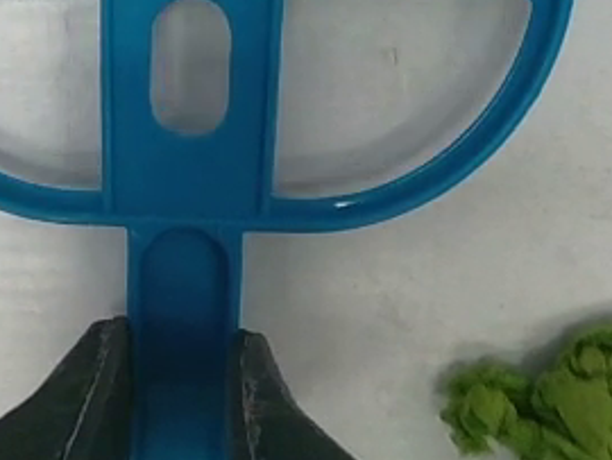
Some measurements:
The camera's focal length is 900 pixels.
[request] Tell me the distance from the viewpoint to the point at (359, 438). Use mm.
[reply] Maybe 167 mm.
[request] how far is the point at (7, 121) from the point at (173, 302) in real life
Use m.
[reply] The distance is about 0.039 m.
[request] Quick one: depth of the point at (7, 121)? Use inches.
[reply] Around 5.5 in.
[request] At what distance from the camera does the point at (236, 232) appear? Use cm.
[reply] I'd say 13.6 cm.
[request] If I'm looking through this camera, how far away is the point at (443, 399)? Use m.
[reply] It's 0.165 m away.
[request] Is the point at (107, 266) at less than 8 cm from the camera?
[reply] no
